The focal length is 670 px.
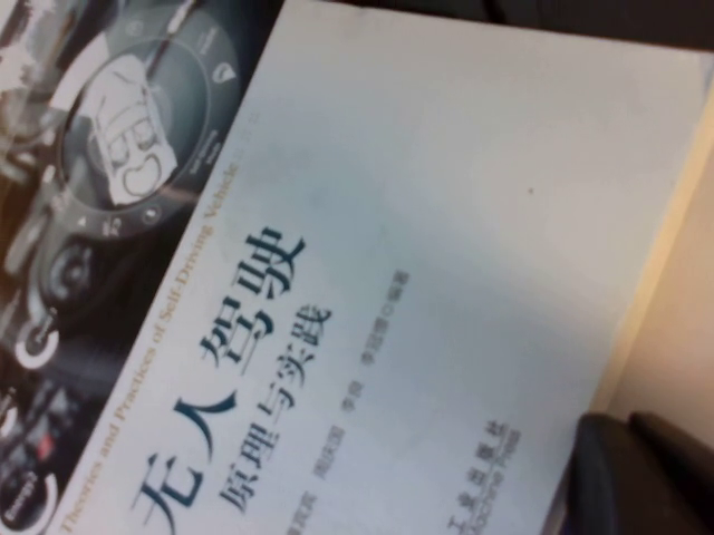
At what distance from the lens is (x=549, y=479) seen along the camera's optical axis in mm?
117

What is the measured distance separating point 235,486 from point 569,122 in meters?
0.10

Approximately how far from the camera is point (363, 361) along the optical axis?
13.5cm

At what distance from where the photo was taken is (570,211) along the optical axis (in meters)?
0.13

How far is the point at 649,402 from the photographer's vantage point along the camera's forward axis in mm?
132

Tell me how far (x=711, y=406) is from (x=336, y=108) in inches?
3.83

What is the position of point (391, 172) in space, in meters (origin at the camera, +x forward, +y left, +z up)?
(0.142, -0.008, 0.023)

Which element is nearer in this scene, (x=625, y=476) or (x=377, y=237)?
(x=625, y=476)

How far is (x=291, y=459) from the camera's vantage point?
135 millimetres

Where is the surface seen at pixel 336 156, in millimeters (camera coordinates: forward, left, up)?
(149, 4, 28)

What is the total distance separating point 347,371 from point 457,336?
2.3 centimetres

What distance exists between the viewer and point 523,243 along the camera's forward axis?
0.13 metres

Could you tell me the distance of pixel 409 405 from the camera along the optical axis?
5.08 inches

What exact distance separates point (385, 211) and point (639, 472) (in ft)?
0.23

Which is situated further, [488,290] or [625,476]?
[488,290]

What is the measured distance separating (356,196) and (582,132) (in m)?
0.05

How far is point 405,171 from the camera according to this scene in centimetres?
14.1

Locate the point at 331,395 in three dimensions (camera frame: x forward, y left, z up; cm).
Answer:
(13.5, 0.5, -2.3)

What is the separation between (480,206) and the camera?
13.3 centimetres

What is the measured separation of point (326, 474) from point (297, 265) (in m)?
0.04
